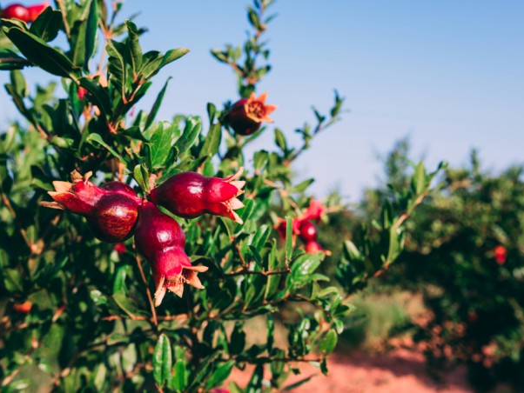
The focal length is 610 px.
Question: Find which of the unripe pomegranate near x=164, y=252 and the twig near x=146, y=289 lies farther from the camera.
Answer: the twig

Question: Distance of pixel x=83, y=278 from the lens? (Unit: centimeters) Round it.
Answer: 55 centimetres

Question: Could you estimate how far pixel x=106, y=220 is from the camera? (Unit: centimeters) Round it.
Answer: 35 centimetres

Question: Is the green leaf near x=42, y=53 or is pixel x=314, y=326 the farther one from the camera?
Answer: pixel x=314, y=326

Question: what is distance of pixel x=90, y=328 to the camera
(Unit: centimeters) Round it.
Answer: 55 centimetres

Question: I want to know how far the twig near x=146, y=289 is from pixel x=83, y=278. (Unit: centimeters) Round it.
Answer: 10 centimetres

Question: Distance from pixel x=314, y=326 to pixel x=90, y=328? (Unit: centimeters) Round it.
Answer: 20 centimetres

